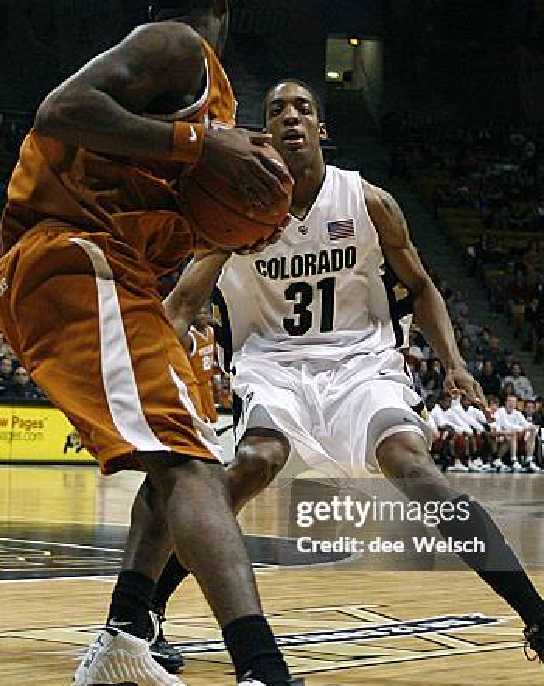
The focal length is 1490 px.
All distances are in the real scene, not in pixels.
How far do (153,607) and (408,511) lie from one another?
7.93 meters

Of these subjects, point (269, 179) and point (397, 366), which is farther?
point (397, 366)

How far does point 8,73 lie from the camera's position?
2821 cm

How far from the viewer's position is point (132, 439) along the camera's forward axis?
311cm

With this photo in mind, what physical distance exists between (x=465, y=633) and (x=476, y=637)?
7cm

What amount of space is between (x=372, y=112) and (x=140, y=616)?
29.2 meters

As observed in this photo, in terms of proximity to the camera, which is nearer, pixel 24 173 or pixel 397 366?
pixel 24 173

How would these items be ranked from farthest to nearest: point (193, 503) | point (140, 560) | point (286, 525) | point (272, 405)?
point (286, 525)
point (272, 405)
point (140, 560)
point (193, 503)

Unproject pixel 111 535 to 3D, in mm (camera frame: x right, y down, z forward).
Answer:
(-979, 1173, 9035)

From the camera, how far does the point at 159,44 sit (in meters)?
3.15

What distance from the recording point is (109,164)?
3.33 metres

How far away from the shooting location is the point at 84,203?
3.36m

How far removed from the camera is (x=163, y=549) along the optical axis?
3.83 m

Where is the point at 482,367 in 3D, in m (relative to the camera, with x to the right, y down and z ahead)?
(3.35, 0.40, 23.57)

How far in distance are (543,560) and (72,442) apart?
11.2m

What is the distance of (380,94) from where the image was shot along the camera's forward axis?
32011 millimetres

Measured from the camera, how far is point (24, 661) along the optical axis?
4.28 metres

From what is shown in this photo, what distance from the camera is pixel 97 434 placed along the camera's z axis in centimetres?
315

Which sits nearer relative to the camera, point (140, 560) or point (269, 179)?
point (269, 179)

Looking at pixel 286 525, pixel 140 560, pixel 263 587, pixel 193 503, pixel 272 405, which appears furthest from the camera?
pixel 286 525

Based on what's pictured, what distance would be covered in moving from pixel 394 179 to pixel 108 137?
92.0ft

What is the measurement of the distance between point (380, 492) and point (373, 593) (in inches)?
317

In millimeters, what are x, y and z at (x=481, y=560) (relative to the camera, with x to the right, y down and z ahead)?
(596, 620, 4218)
